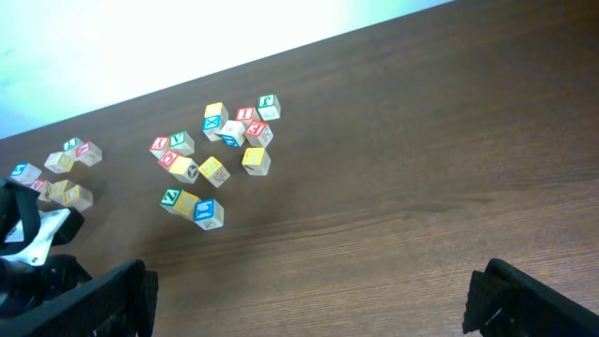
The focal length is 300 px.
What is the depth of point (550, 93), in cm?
41.9
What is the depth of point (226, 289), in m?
0.381
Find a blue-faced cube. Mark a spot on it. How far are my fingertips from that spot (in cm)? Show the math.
Where the fingertips would meet: at (296, 279), depth: about 9.5 cm
Blue-faced cube: at (209, 215), depth: about 41.4 cm
Forward = object depth - fingertip depth = 41.4 - 9.5 = 31.9 cm
Right of the fingertips: about -11.9 cm
Down from the fingertips: about 3.1 cm
Straight-line distance = sqrt(forward^2 + right^2 + down^2) = sqrt(31.9^2 + (-11.9)^2 + 3.1^2) = 34.2 cm
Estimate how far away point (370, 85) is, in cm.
51.8
